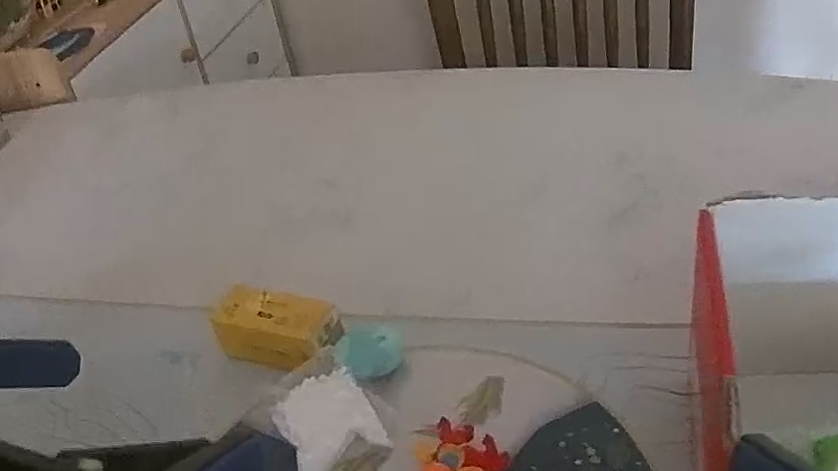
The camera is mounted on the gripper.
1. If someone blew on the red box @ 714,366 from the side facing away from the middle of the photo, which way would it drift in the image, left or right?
Left.
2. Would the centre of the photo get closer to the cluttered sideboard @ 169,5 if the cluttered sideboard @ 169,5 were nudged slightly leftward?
No.
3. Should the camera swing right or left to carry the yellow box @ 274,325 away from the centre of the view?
Right.
